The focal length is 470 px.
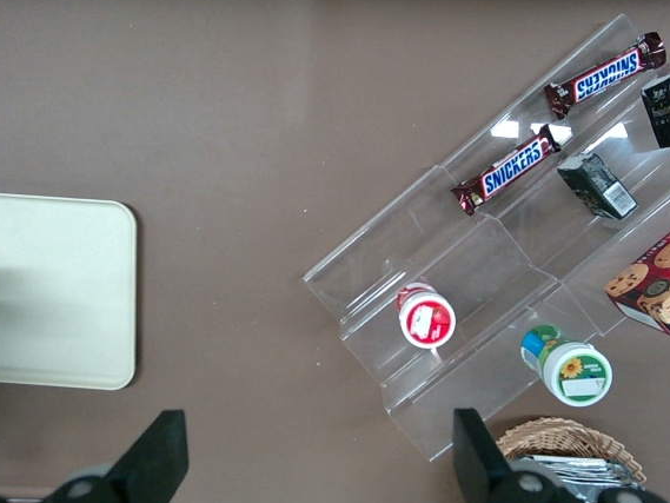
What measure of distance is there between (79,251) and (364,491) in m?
0.51

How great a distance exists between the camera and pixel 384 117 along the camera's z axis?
58.7 cm

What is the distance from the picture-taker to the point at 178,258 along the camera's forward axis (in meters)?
0.63

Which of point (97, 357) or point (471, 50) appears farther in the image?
point (97, 357)

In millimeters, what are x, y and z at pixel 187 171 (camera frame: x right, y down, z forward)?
(-190, -104, 613)

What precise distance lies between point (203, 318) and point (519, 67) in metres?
0.52

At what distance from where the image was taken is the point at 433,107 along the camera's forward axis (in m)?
0.58

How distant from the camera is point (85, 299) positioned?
0.64 m

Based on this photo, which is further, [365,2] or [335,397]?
[335,397]

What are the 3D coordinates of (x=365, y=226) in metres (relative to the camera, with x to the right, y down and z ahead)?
(0.040, -0.032, 0.602)

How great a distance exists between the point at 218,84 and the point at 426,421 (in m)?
0.48

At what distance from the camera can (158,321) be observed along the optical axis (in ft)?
2.10

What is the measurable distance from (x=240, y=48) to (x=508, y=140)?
35.2cm

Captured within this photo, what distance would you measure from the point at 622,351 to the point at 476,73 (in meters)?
0.40

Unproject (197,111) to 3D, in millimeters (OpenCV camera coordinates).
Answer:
(-175, -178, 602)

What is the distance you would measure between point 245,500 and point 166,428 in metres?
0.62

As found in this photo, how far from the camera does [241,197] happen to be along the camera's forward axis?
2.005 feet

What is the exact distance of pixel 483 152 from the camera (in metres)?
0.58

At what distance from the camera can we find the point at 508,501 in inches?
3.65

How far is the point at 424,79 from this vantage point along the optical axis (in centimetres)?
57.8
